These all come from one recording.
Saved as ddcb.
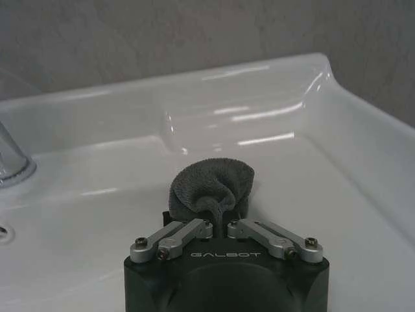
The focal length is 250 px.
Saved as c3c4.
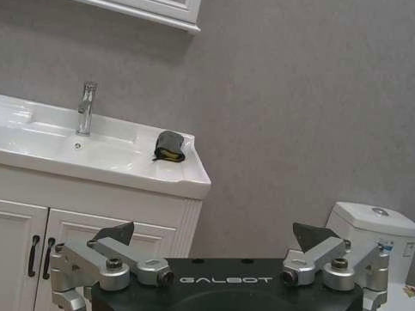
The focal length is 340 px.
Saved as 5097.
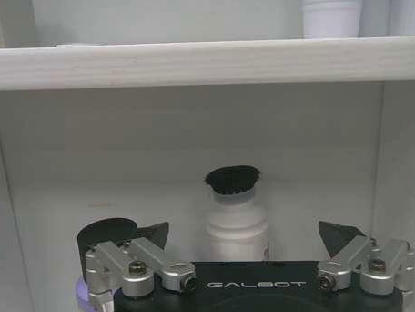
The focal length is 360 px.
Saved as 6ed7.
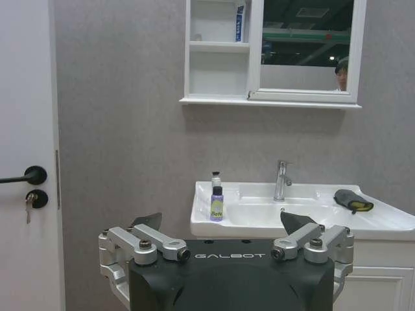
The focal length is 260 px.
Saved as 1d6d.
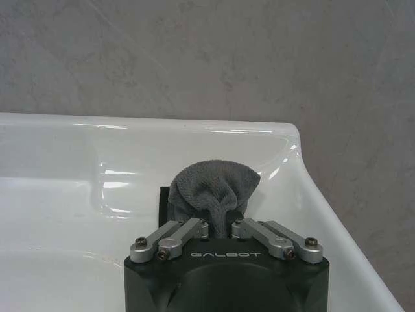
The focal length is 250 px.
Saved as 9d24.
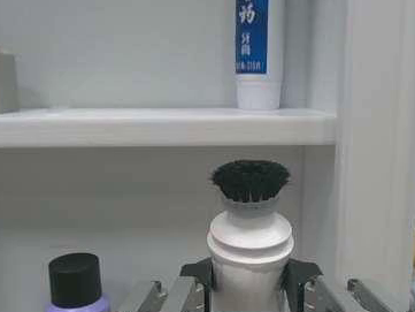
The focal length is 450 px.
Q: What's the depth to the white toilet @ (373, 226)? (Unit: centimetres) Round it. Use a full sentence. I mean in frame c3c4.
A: The white toilet @ (373, 226) appears at a camera distance of 131 centimeters.
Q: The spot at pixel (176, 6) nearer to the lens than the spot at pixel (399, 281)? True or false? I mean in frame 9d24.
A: False.
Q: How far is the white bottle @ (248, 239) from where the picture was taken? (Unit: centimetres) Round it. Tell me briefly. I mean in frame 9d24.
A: The white bottle @ (248, 239) sits 19 centimeters from the camera.
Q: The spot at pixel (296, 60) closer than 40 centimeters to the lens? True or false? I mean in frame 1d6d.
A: True.
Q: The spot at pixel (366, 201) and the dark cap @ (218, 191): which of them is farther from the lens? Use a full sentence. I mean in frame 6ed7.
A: As for the spot at pixel (366, 201) and the dark cap @ (218, 191), the farther away is the spot at pixel (366, 201).
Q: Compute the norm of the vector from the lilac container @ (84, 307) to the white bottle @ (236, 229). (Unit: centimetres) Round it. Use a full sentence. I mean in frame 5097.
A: The estimated distance from the white bottle @ (236, 229) to the lilac container @ (84, 307) is 10 centimeters.
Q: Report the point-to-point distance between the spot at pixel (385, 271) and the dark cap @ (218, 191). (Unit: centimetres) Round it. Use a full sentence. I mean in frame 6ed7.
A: The dark cap @ (218, 191) lies at a distance from the spot at pixel (385, 271) of about 60 centimeters.
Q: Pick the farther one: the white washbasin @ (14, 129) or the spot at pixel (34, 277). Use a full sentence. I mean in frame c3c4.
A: Given the white washbasin @ (14, 129) and the spot at pixel (34, 277), the farther one from the lens is the white washbasin @ (14, 129).
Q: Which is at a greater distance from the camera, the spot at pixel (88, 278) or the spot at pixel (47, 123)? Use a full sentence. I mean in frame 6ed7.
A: Between the spot at pixel (88, 278) and the spot at pixel (47, 123), the greater distance from the camera belongs to the spot at pixel (88, 278).
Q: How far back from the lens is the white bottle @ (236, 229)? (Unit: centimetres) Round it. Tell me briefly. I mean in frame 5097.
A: The depth at the white bottle @ (236, 229) is 21 centimeters.
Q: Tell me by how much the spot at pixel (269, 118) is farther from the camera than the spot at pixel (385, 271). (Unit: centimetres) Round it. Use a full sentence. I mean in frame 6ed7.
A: How much farther the spot at pixel (269, 118) is than the spot at pixel (385, 271) from the camera: 39 centimeters.
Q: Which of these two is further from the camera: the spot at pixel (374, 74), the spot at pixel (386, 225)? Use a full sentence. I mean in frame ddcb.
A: Given the spot at pixel (374, 74) and the spot at pixel (386, 225), the farther one from the lens is the spot at pixel (374, 74).
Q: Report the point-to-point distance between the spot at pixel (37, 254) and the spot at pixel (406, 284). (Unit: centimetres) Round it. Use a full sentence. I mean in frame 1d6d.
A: The segment joining the spot at pixel (37, 254) and the spot at pixel (406, 284) has a length of 59 centimeters.
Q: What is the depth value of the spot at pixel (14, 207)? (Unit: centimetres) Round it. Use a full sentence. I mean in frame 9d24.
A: The depth at the spot at pixel (14, 207) is 36 centimeters.
